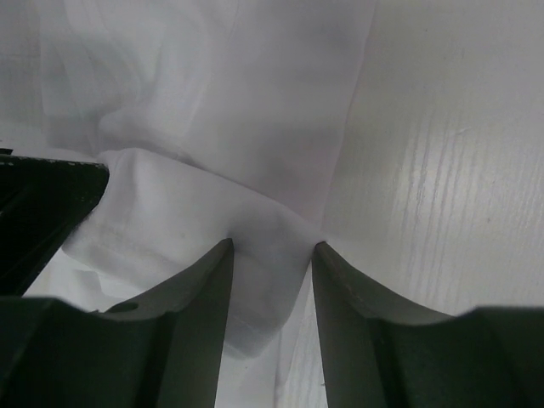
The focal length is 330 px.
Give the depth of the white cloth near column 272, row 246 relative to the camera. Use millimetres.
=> 158 mm
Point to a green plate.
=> I can't find the green plate in this picture.
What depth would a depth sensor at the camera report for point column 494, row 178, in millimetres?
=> 153 mm
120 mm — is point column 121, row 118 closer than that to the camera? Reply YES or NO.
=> NO
